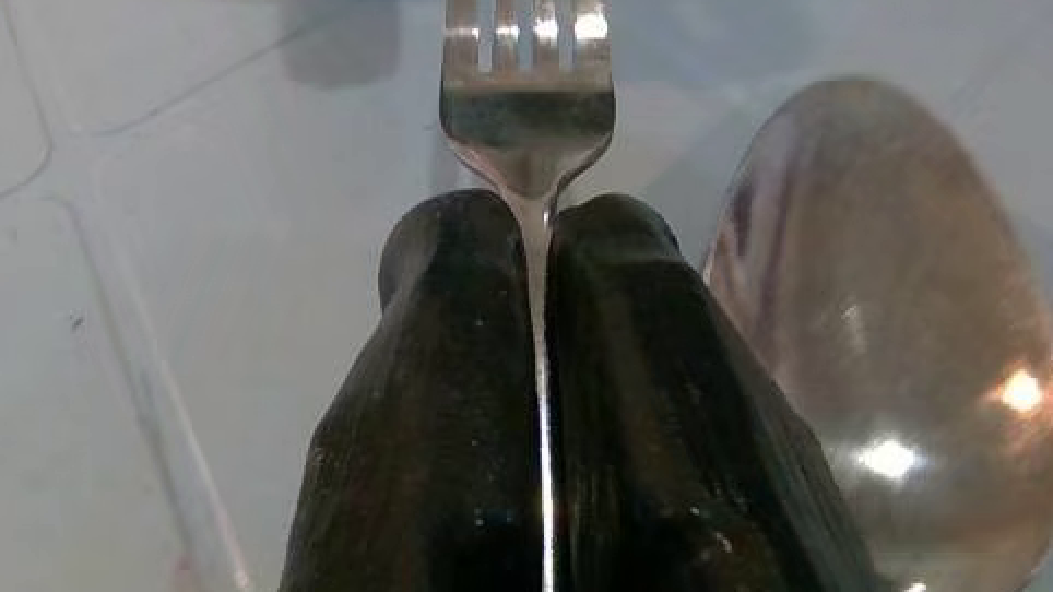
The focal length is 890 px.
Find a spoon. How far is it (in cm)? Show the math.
Location: (885, 320)
Opposite edges: (778, 110), (1041, 569)
Apparent span = √((1041 − 778)² + (569 − 110)²) = 529 px
Physical span ≈ 6.1 cm
Depth = focal length × physical span ÷ apparent span = 890 × 6.1 ÷ 529 = 10.3 cm
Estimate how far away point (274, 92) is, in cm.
16.8
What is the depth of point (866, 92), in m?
0.114
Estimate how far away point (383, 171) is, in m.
0.147
